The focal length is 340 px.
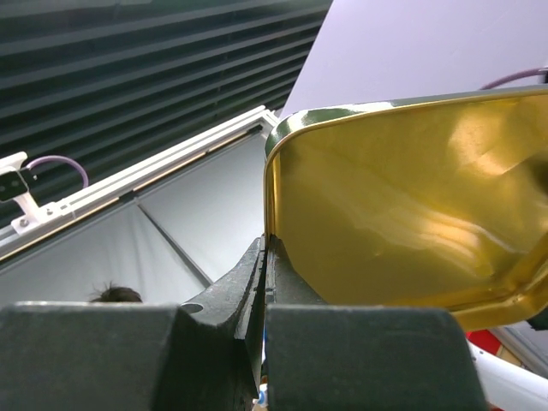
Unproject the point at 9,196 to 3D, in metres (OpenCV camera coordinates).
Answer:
(-0.477, -0.013, 0.585)

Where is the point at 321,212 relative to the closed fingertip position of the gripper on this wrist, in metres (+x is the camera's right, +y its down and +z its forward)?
(0.027, -0.014, 0.026)

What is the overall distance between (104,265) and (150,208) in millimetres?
985

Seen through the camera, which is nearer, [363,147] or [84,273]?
[363,147]

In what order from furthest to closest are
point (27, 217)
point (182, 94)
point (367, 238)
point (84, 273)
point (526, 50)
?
point (84, 273), point (182, 94), point (27, 217), point (526, 50), point (367, 238)

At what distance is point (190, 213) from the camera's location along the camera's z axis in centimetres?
480.8

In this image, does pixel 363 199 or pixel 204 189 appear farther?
pixel 204 189

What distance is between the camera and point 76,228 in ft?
14.578

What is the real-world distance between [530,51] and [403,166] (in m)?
0.594

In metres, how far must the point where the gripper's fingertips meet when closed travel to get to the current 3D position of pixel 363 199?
0.062

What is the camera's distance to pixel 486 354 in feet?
1.604

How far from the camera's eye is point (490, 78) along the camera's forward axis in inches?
24.65

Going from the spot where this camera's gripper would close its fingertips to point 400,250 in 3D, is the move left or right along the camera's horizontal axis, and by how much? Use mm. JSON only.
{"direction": "right", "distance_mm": 76}

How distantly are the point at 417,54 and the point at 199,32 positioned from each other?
2.794 m

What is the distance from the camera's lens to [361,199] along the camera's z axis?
0.591 feet

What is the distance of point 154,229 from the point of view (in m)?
4.748

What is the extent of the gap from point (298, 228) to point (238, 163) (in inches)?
204.15

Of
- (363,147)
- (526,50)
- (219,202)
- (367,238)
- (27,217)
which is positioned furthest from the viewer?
(219,202)

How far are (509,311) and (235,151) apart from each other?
5.323 m

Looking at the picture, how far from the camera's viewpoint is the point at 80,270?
13.437 ft

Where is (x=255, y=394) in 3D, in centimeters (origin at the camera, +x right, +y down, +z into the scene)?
(-0.6, 4.4, 7.7)

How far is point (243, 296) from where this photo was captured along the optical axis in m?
0.083

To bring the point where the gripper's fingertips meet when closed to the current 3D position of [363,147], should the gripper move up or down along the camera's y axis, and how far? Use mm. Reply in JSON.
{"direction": "up", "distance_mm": 46}

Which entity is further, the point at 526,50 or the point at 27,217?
the point at 27,217

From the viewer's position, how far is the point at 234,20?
3.216 metres

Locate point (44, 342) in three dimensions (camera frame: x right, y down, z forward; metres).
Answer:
(-0.022, 0.013, 0.031)

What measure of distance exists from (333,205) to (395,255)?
0.178 ft
